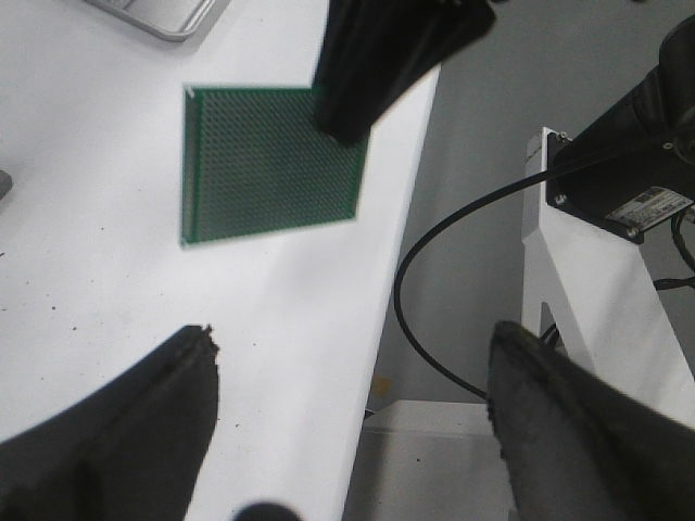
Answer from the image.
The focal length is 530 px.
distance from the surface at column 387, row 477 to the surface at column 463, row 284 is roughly 73 cm
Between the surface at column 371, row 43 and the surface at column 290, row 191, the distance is 6 cm.
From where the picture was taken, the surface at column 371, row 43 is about 17 cm away.
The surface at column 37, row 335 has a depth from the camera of 24 cm.
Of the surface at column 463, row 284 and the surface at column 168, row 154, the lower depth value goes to the surface at column 168, row 154.
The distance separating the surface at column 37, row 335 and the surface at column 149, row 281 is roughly 5 cm.
